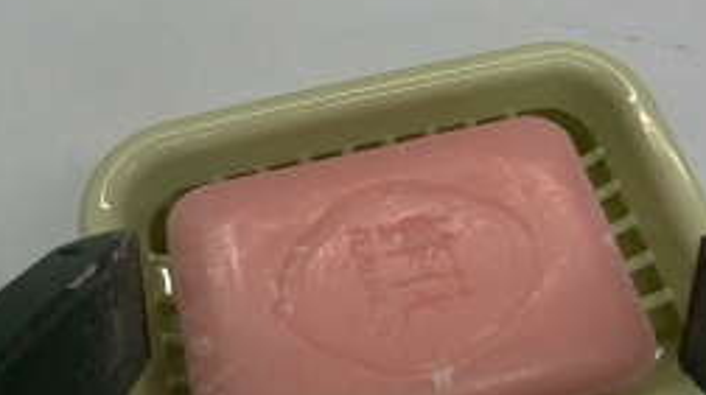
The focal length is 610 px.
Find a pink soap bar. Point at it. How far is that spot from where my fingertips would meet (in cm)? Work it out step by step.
Where the fingertips would meet: at (405, 264), depth ≈ 11.4 cm
Pink soap bar: at (413, 312), depth ≈ 9.7 cm
Forward = object depth − fingertip depth = 9.7 − 11.4 = -1.7 cm
Right of the fingertips ≈ 0.0 cm
Down from the fingertips ≈ 0.7 cm
Distance = √(forward² + right² + down²) = √((-1.7)² + 0.0² + 0.7²) = 1.8 cm
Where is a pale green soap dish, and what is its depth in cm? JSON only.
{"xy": [561, 82], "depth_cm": 13.5}
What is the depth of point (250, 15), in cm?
17.6
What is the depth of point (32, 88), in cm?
16.4
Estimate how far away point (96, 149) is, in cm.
15.8
